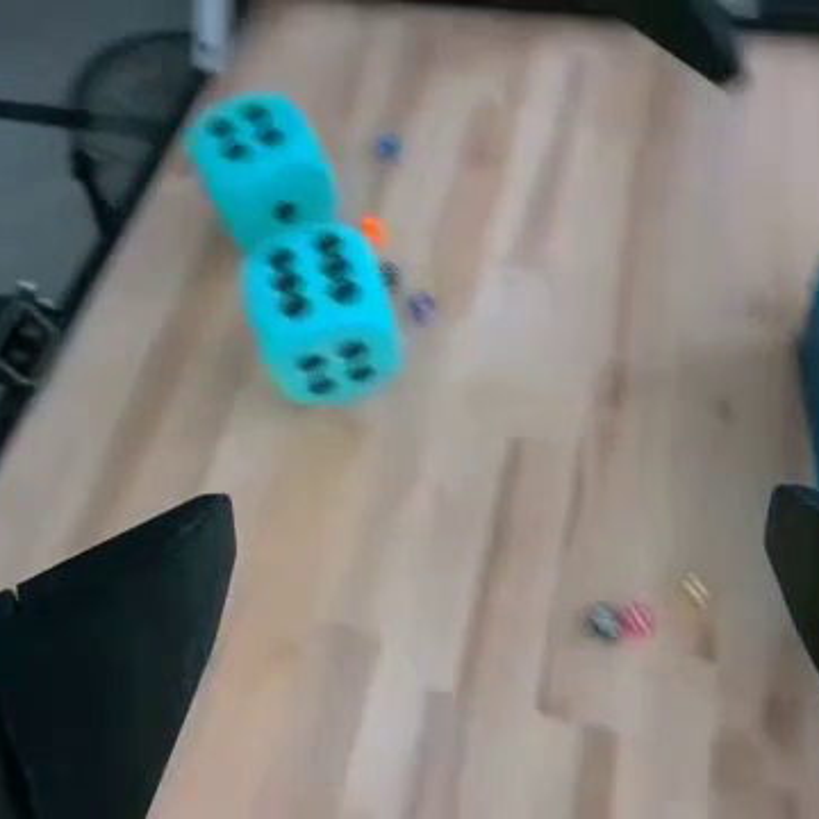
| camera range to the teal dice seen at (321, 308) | 41.8 cm |
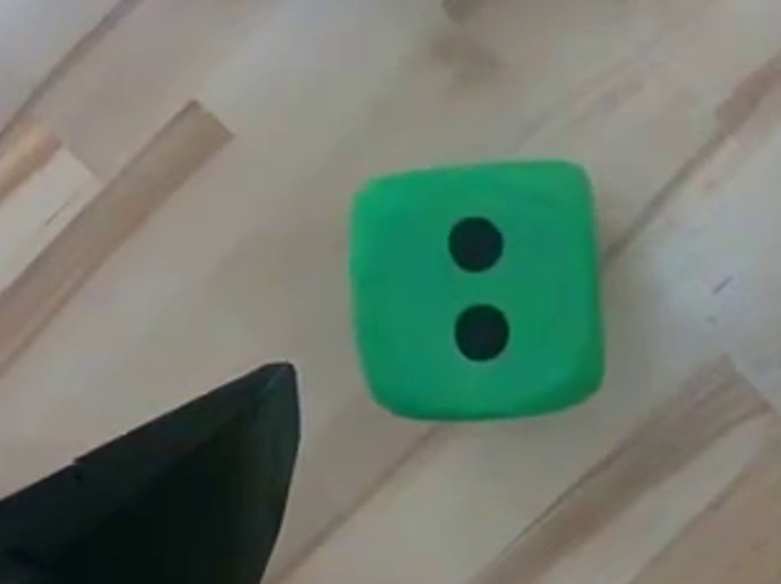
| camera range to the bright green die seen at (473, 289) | 25.2 cm |
